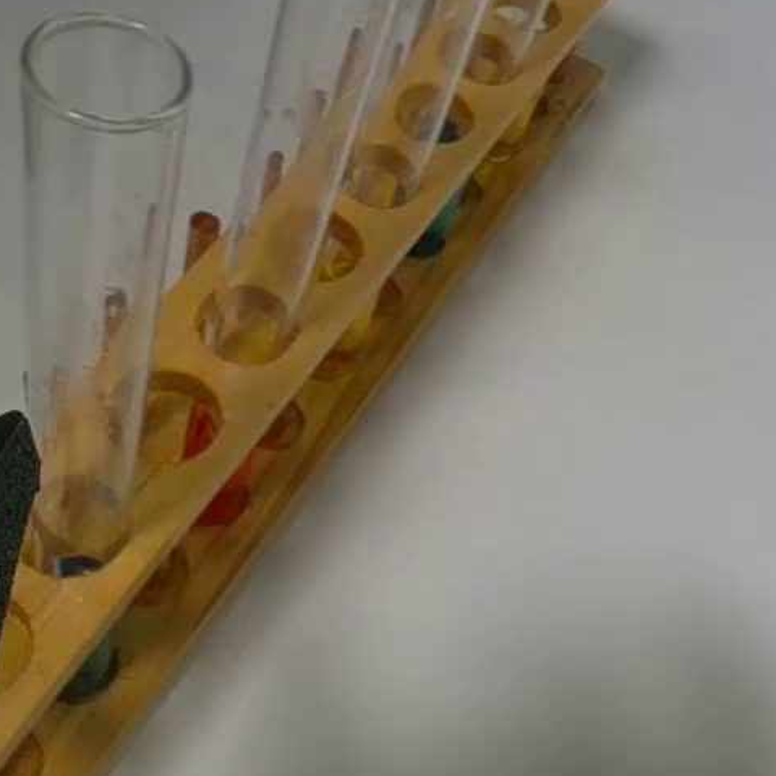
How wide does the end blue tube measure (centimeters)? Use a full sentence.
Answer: The width across the end blue tube works out to 1.8 centimeters.
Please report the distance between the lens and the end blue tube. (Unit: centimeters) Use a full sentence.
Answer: The z-distance from the camera to the end blue tube is 13.4 centimeters.
